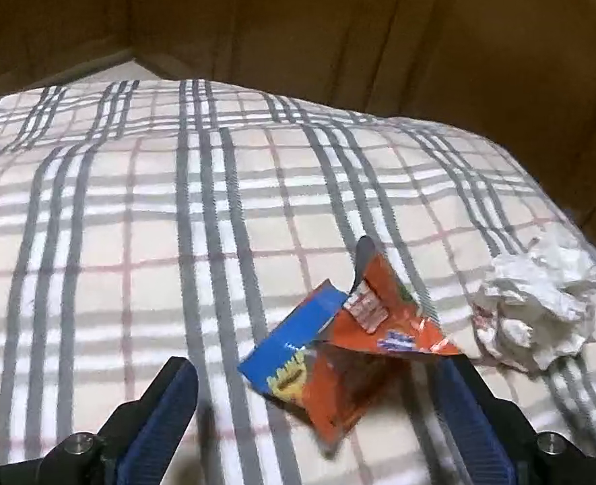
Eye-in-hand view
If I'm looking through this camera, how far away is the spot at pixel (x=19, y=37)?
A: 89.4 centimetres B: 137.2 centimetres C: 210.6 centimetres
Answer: A
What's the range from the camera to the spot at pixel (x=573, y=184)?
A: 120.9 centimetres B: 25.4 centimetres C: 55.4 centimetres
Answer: C
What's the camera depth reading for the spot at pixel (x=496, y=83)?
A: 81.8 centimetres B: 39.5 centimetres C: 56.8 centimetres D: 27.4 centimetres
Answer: C
